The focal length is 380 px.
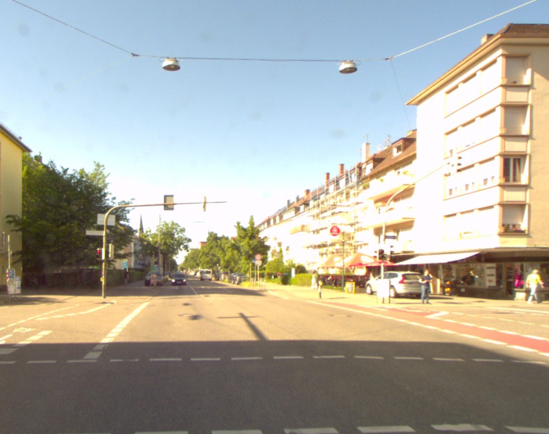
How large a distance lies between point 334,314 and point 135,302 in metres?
10.3

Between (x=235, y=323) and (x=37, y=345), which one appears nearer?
(x=37, y=345)

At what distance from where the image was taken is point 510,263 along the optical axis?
26.1m

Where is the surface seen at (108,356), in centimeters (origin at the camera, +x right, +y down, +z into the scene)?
(-315, 263, 645)

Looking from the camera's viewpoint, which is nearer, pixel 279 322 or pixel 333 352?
pixel 333 352

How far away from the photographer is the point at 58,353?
654cm

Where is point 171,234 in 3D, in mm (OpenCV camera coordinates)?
(-18340, 2894, 64749)

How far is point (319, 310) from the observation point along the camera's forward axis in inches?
665

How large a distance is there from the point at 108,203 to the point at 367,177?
2703 centimetres

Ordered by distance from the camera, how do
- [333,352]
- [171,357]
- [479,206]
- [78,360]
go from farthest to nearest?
[479,206] → [333,352] → [171,357] → [78,360]

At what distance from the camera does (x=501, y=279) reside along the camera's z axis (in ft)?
88.2

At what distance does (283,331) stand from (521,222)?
20.4 m

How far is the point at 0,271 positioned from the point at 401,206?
1346 inches

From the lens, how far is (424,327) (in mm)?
12529

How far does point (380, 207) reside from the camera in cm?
3916

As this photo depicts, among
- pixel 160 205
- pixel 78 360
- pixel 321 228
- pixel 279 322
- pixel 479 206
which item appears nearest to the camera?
pixel 78 360

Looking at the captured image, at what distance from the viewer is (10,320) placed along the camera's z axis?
34.3ft

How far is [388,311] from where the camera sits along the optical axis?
57.8 feet

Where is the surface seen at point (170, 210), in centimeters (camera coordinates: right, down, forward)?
(-609, -41, 2136)

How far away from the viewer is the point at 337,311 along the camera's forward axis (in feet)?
54.1

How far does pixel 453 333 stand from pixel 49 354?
10544 mm

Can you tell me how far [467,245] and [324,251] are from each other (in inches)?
937

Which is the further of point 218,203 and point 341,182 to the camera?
point 341,182
